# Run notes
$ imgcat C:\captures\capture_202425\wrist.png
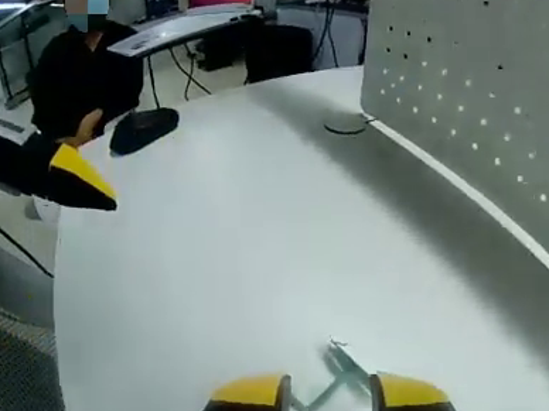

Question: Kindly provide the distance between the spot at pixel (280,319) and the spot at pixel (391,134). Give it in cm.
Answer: 25.6

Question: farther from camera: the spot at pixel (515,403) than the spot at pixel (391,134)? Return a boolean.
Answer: False

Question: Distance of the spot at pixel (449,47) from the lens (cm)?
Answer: 20.2

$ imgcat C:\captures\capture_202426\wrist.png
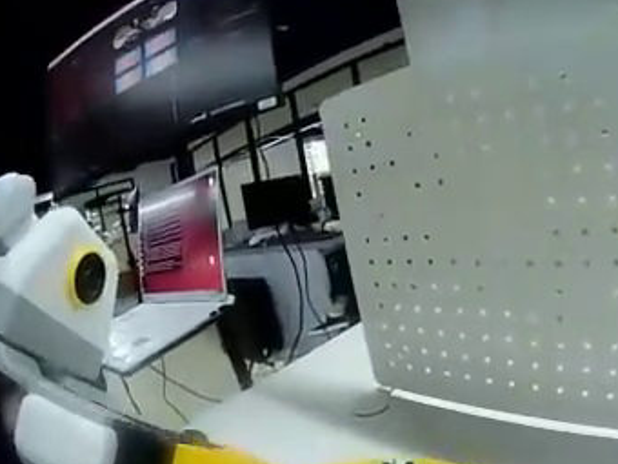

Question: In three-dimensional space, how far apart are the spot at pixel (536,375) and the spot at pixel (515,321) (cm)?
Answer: 6.1

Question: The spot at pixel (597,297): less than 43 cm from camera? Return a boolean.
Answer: True

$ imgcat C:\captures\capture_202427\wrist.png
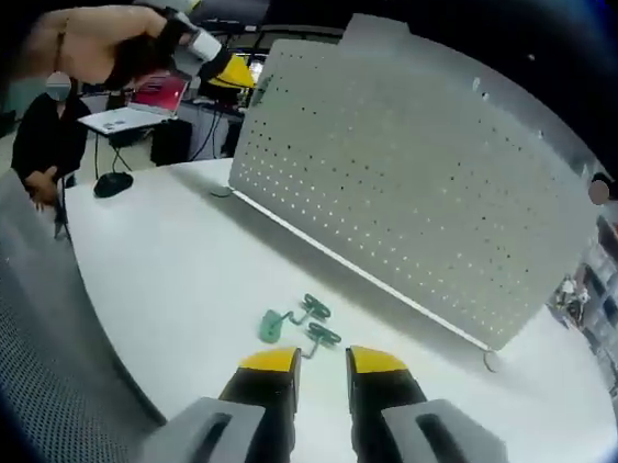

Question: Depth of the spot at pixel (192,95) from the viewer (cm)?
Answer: 225.1

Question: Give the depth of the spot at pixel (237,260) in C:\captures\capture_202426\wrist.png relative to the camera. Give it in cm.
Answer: 276.8

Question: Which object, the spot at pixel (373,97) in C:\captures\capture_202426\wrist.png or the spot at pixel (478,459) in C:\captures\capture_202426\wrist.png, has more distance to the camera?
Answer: spot at pixel (373,97) in C:\captures\capture_202426\wrist.png

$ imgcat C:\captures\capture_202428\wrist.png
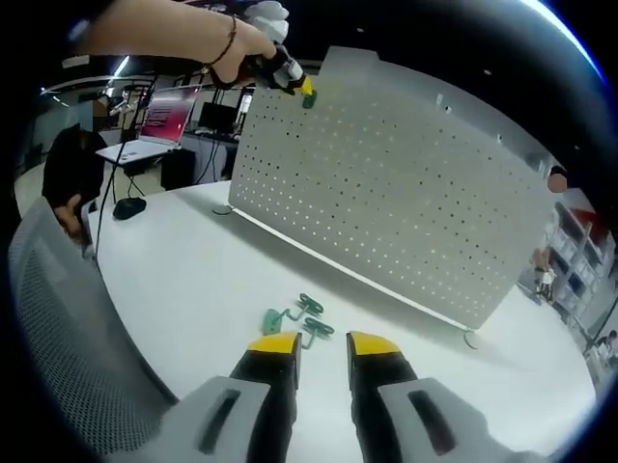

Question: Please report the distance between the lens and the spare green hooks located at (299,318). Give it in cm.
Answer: 28.3

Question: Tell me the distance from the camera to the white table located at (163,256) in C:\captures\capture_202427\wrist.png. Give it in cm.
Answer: 28.9

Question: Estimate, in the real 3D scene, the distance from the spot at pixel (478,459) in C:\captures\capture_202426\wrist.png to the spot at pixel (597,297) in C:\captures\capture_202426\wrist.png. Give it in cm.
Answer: 19.0

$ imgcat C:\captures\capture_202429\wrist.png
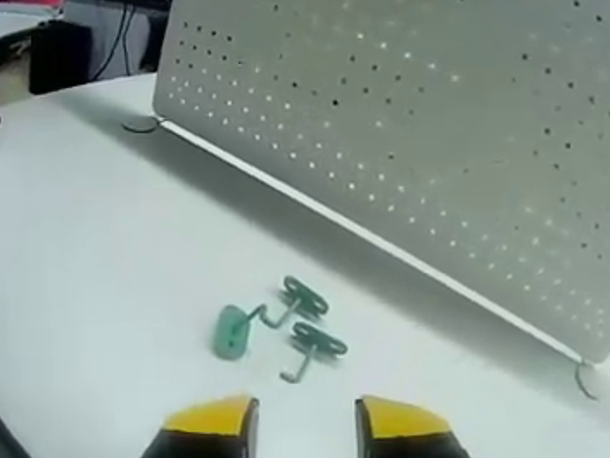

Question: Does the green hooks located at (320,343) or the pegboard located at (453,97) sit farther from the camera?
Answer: pegboard

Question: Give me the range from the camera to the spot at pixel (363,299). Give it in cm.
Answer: 33.5

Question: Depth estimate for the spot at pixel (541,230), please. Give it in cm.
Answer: 32.1

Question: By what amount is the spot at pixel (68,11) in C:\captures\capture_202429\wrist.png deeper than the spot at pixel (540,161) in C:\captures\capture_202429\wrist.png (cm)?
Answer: 154.1

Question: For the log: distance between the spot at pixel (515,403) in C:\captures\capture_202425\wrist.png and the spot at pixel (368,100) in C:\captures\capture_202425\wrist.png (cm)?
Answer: 34.2

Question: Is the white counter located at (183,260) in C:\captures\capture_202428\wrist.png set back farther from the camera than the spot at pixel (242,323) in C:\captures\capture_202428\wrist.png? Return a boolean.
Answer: True

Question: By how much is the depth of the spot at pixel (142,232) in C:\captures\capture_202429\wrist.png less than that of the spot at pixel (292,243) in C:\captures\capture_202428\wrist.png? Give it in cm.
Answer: 15.7

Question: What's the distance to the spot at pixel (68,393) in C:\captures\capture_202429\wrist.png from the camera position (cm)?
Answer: 17.4

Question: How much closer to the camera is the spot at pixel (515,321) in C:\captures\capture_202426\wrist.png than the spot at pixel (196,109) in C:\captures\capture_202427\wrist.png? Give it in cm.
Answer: 174.0

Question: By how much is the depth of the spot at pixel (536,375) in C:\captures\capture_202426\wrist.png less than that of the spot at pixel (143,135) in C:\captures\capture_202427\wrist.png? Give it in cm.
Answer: 255.9

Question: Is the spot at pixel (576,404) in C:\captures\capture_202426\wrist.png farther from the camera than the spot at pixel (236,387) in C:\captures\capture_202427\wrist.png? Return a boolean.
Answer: True

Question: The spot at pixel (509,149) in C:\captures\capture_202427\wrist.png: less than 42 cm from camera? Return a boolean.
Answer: True

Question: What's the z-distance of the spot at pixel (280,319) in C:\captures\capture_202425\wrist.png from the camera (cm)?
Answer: 17.4

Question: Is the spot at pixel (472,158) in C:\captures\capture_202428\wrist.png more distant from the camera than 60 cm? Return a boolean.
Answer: False

